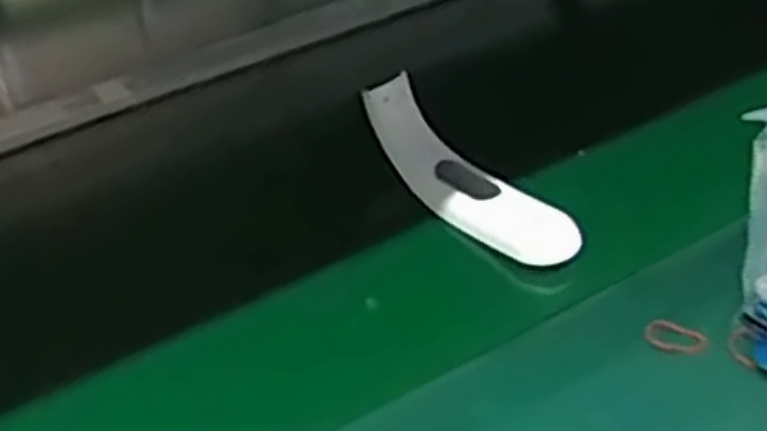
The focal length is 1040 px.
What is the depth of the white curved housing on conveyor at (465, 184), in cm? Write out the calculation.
Edges: (363, 94), (563, 266)
Physical size ≈ 19.4 cm
Size in pixels = √((563 − 363)² + (266 − 94)²) = 264 px
Depth = focal length × physical size ÷ size in pixels = 1040 × 19.4 ÷ 264 = 76.4 cm
